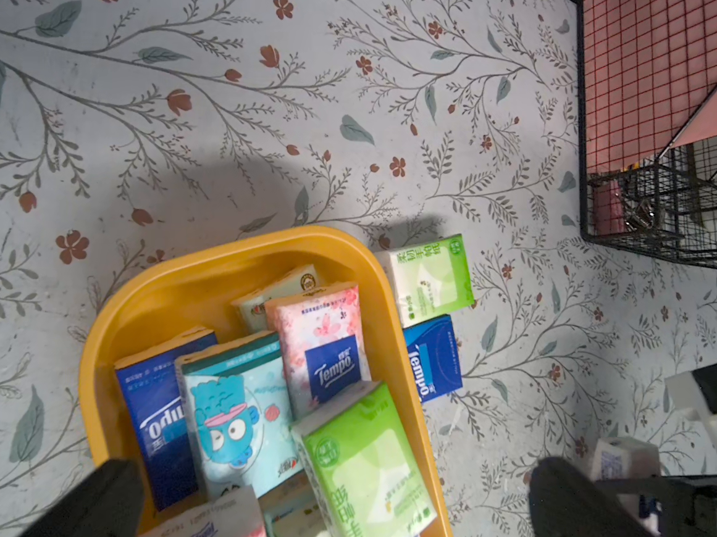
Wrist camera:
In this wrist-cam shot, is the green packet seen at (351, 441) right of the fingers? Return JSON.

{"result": true}

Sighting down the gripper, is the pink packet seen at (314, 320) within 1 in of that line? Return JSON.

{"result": false}

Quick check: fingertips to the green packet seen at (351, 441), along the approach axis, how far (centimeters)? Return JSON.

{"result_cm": 7.5}

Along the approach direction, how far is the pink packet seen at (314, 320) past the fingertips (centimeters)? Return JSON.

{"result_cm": 11.9}

